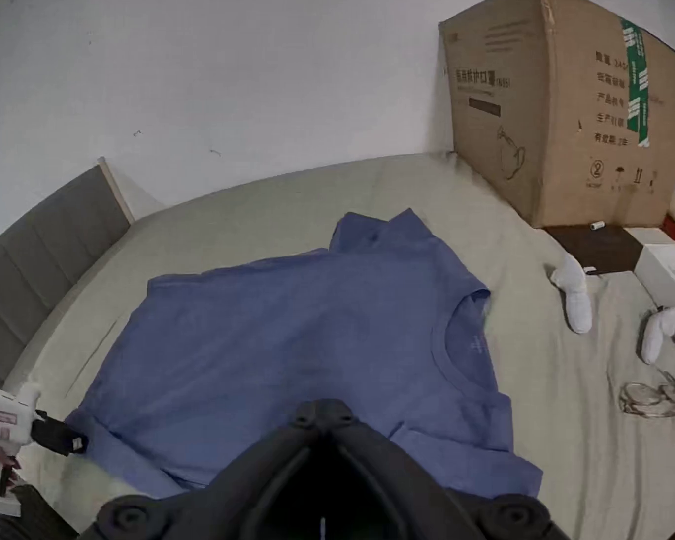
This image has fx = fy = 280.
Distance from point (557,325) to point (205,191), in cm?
125.5 centimetres.
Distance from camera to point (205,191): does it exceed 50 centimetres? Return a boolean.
True
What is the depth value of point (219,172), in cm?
105.1 centimetres.
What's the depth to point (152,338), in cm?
42.7 centimetres.
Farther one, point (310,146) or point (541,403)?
Point (310,146).
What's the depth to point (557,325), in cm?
30.7 centimetres.
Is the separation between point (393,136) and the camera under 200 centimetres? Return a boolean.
True
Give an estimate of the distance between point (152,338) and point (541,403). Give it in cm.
60.1 centimetres.
